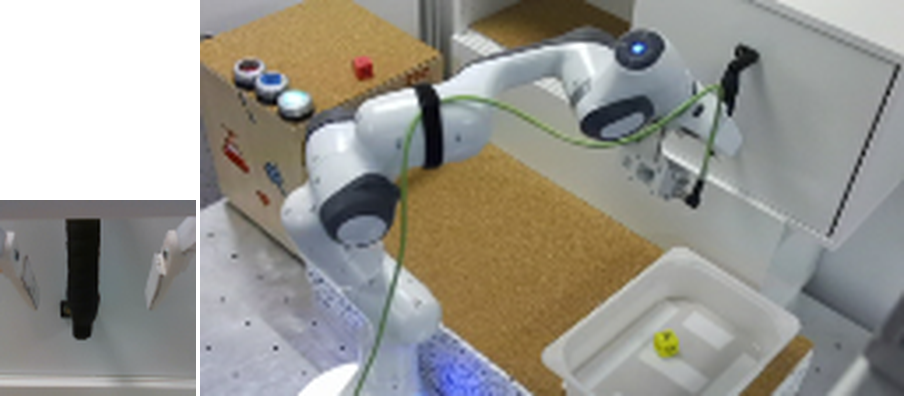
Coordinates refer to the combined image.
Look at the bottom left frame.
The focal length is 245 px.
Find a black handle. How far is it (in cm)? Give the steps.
Position in the image: (83, 273)
Edge pixels: (69, 279), (97, 279)
Size in pixels = 97 - 69 = 28 px
Real size ≈ 2.5 cm
Distance = focal length · real size / size in pixels = 245 · 2.5 / 28 = 21.9 cm
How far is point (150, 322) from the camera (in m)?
0.315
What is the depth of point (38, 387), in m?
0.332
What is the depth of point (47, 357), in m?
0.326
